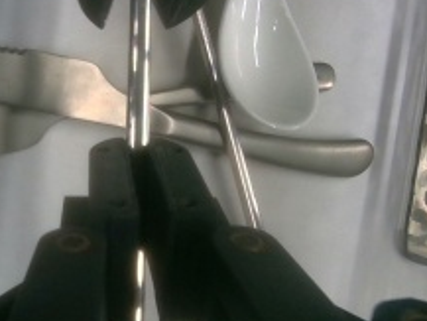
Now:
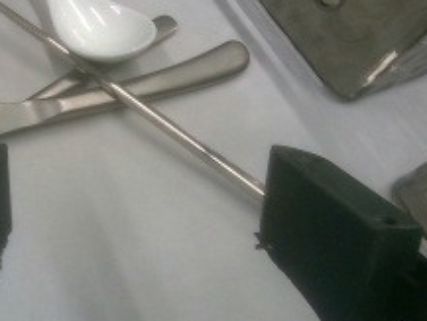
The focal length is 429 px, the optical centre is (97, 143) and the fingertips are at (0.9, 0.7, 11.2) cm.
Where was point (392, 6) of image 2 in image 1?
out of view
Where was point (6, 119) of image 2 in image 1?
[107, 108]
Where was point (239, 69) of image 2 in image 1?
[348, 174]
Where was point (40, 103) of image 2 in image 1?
[150, 109]
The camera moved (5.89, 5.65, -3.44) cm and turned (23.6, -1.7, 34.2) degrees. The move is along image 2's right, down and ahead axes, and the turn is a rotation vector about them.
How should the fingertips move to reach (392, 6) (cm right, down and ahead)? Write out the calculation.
Match in image 1: out of view, so can't triangulate
Depth by eye ≈ 17.4 cm
Right of the camera = (x - centre x) * depth / focal length = (392 - 97) * 17.4 / 429 = 12.0 cm
Down from the camera = (y - centre y) * depth / focal length = (6 - 143) * 17.4 / 429 = -5.6 cm
Offset = (right, down, depth) - fingertips = (12.0, -5.6, 17.4) - (0.9, 0.7, 11.2) = (11.1, -6.3, 6.2) cm
Between the fingers? no
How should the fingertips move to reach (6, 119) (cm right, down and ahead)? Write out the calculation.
Match in image 1: (107, 108)
Lens distortion: small
Corrected for the turn = (107, 108) rotated by (-23.6, 1.7, -34.2) degrees = (151, 276)
Parallax in y = 276 - 119 = 157 px
Pixels from centre = 276 - 143 = 133 px
Depth = (focal length * move down - pixels from centre * move ahead) / parallax = (429 * 5.65 - 133 * (-3.44)) / 157 = (2423.85 - (-457.52)) / 157 = 2881.37 / 157 = 18.4 cm
Right of the camera = (x - centre x) * depth / focal length = (6 - 97) * 18.4 / 429 = -3.9 cm
Down from the camera = (y - centre y) * depth / focal length = (119 - 143) * 18.4 / 429 = -1.0 cm
Offset = (right, down, depth) - fingertips = (-3.9, -1.0, 18.4) - (0.9, 0.7, 11.2) = (-4.8, -1.7, 7.2) cm
Between the fingers? no
